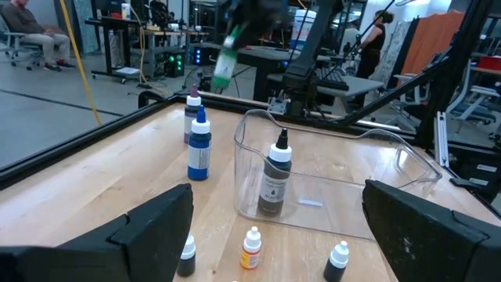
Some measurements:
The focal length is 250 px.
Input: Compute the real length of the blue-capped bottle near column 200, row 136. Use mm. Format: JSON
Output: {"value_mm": 116}
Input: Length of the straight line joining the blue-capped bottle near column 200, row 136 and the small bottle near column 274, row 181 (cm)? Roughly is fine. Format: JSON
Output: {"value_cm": 13}
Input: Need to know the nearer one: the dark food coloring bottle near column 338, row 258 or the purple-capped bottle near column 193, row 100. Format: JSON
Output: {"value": "dark food coloring bottle"}
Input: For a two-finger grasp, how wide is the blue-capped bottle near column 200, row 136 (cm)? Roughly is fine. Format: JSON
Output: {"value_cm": 3}
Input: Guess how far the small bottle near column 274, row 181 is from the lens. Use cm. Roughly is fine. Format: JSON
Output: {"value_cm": 32}
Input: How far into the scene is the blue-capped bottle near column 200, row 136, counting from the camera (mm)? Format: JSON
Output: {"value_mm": 370}
